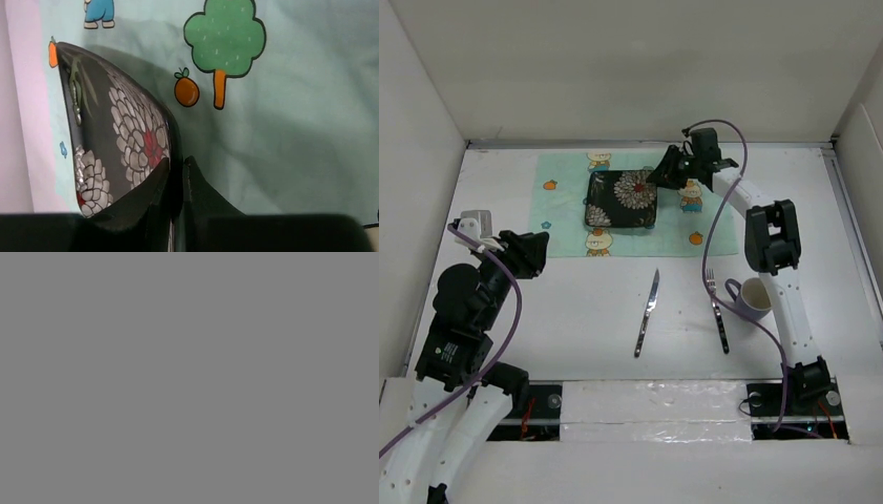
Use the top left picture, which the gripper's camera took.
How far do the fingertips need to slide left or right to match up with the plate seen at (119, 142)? 5 cm left
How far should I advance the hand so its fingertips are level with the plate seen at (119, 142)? 5 cm
